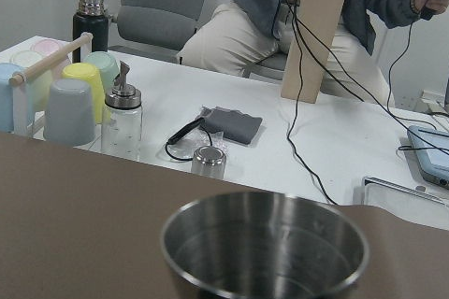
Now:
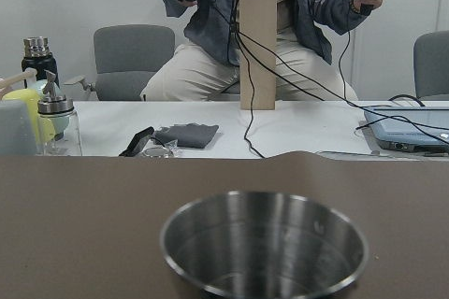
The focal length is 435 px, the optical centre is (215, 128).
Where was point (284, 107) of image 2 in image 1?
[324, 103]
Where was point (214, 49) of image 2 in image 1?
[259, 19]
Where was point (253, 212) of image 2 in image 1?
moved
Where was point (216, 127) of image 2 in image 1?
[260, 120]
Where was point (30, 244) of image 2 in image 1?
[121, 293]
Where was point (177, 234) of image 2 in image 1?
on the gripper
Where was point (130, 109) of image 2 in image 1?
[168, 75]
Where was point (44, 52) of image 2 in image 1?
[98, 12]
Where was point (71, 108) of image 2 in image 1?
[139, 105]
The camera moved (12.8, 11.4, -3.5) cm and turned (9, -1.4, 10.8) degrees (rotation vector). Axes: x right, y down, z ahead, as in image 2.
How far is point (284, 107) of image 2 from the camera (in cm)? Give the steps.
Same point in image 1: (324, 103)
Lens distortion: small
Without the rotation = (324, 103) rotated by (-9, 1.4, -10.8) degrees = (335, 150)
Parallax in x = 335 − 284 = 51 px
Pixels from centre = 335 − 215 = 120 px
Depth = (focal length × move right − pixels from centre × move ahead) / parallax = (435 × 12.8 − 120 × (-3.5)) / 51 = (5568 − (-420)) / 51 = 5988 / 51 = 117.4 cm
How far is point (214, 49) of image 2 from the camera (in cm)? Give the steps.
Same point in image 1: (259, 19)
Lens distortion: small
Without the rotation = (259, 19) rotated by (-9, 1.4, -10.8) degrees = (254, 82)
Parallax in x = 254 − 214 = 40 px
Pixels from centre = 254 − 215 = 39 px
Depth = (focal length × move right − pixels from centre × move ahead) / parallax = (435 × 12.8 − 39 × (-3.5)) / 40 = (5568 − (-136.5)) / 40 = 5704.5 / 40 = 142.6 cm
